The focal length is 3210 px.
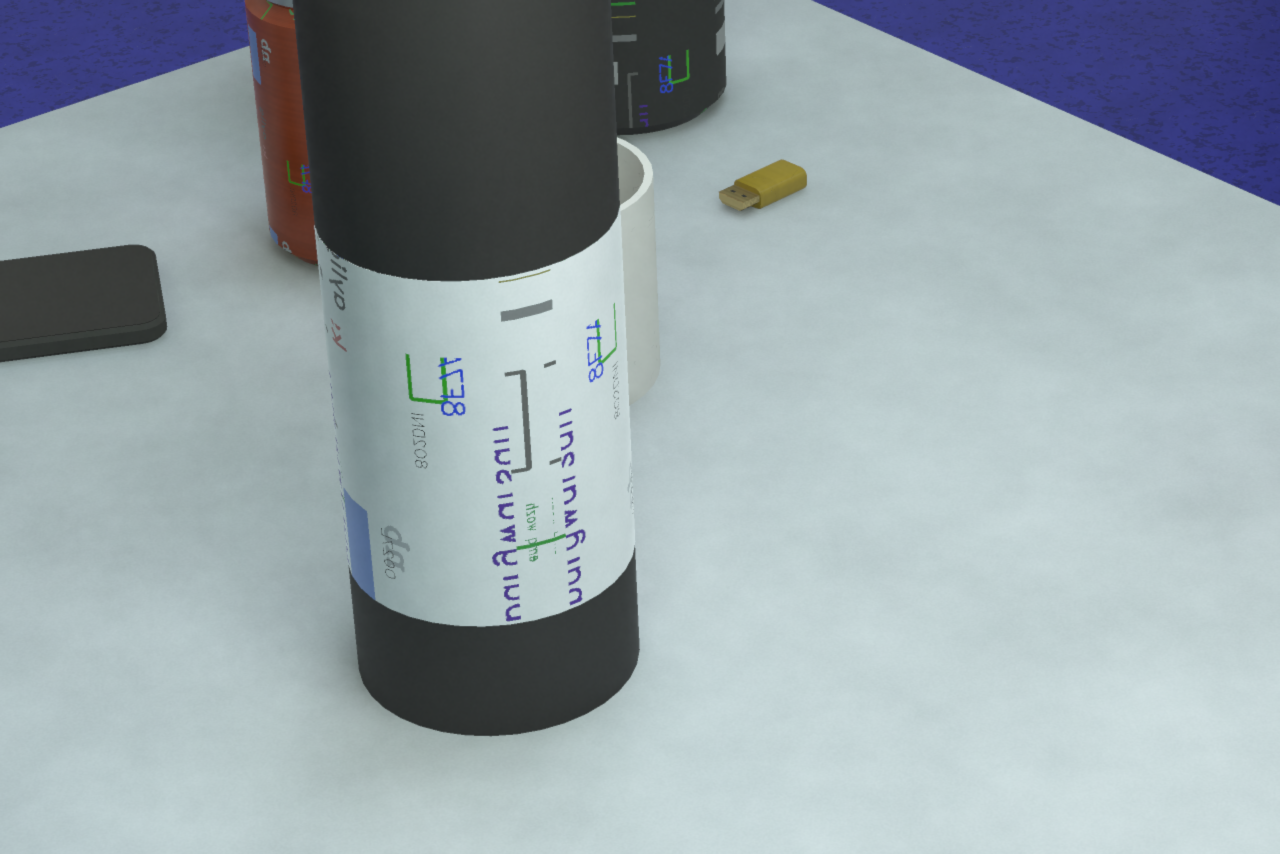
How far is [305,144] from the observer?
1.197 metres

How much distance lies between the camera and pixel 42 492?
3.595ft

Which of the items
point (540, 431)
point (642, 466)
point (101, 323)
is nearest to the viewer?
point (540, 431)

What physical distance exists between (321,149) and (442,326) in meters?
0.059

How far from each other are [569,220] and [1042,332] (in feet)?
1.058

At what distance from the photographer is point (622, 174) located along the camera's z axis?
1.143m

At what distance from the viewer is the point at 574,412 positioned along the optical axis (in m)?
0.920

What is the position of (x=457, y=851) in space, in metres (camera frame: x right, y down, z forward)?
(-0.052, 0.121, 0.918)

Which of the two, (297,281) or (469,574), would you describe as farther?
(297,281)

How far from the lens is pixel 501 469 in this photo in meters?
0.918

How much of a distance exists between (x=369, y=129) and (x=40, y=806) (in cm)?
23.0

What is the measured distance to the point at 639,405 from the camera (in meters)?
1.132

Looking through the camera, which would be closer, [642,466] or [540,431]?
[540,431]

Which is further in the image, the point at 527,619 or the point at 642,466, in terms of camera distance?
the point at 642,466

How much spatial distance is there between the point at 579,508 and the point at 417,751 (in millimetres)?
91

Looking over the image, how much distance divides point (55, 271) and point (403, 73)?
1.303ft

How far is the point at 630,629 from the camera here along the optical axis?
982 millimetres

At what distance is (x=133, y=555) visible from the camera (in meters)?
1.059

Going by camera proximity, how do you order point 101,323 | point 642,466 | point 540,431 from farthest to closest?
point 101,323 > point 642,466 > point 540,431

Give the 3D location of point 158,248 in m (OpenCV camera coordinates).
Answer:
(-0.187, -0.069, 1.249)

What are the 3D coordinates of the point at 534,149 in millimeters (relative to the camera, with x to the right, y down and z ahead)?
(-29, -75, 872)

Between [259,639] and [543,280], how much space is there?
187mm

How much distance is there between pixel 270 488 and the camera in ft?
3.584
